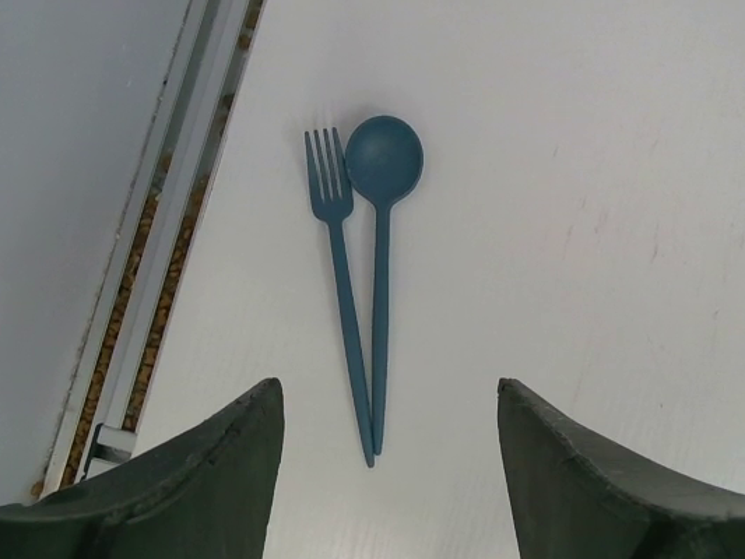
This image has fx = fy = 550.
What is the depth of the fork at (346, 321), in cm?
29.3
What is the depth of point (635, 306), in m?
0.296
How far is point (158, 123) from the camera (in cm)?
34.9
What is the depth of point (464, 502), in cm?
28.7
